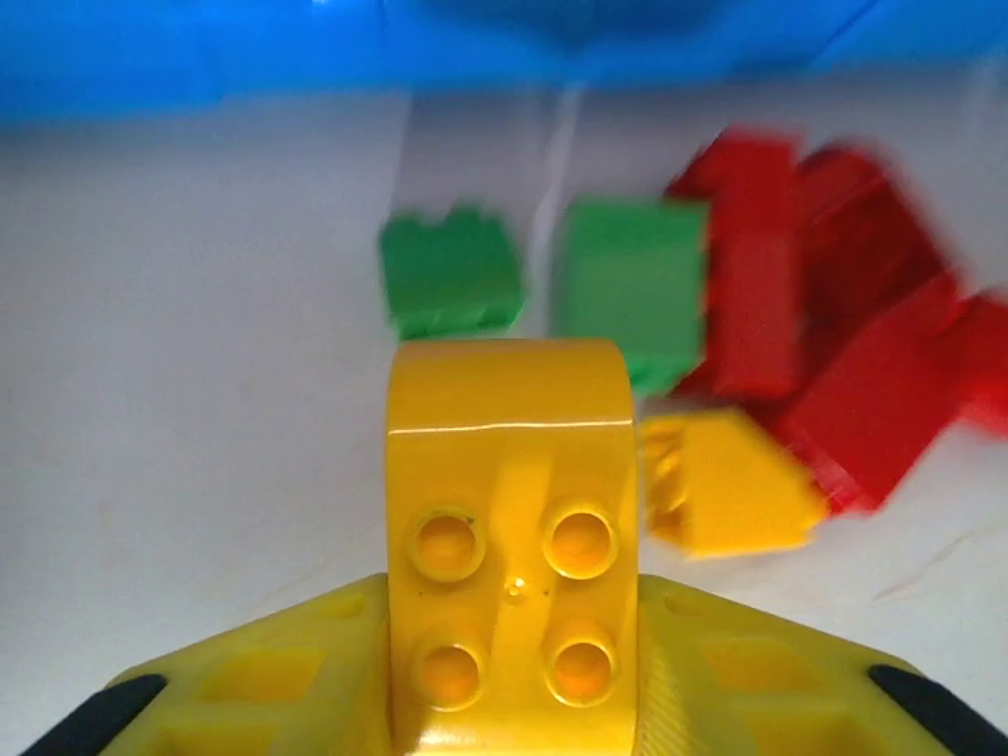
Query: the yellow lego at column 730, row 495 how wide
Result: 3.7 cm
